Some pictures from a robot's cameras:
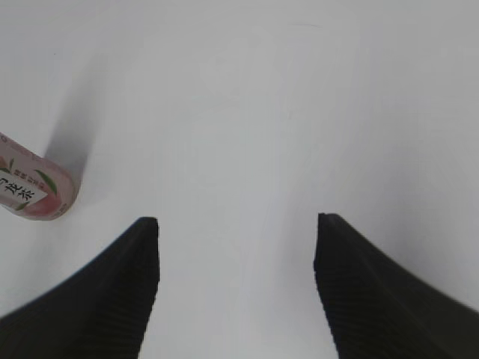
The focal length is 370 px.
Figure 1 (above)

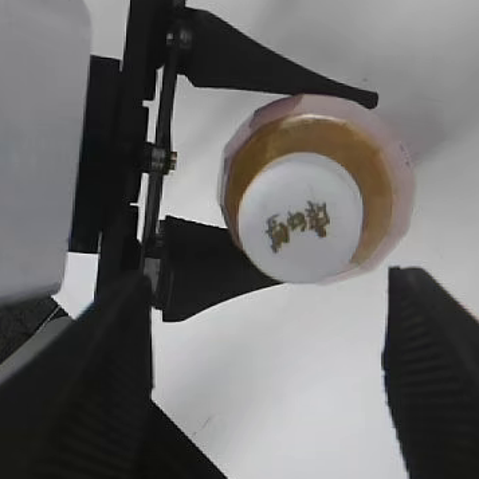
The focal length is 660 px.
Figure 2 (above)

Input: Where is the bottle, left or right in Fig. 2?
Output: right
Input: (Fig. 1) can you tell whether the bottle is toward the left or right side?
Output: left
